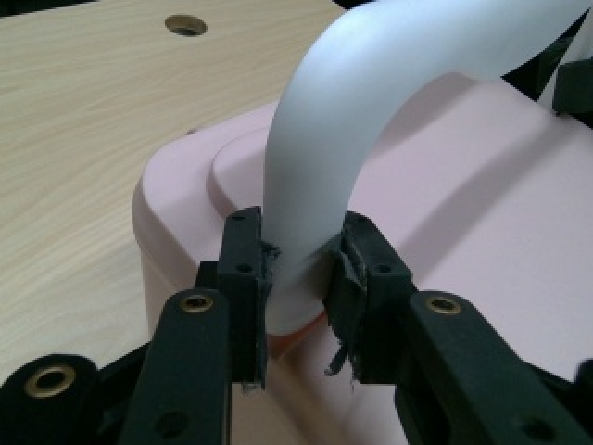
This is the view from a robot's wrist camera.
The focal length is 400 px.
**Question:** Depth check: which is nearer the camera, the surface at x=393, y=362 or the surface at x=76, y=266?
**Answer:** The surface at x=393, y=362.

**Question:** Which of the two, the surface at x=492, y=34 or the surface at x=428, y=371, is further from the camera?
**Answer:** The surface at x=492, y=34.

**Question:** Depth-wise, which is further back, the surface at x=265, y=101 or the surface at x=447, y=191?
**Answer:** The surface at x=265, y=101.

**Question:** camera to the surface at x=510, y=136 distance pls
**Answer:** About 20.1 cm.

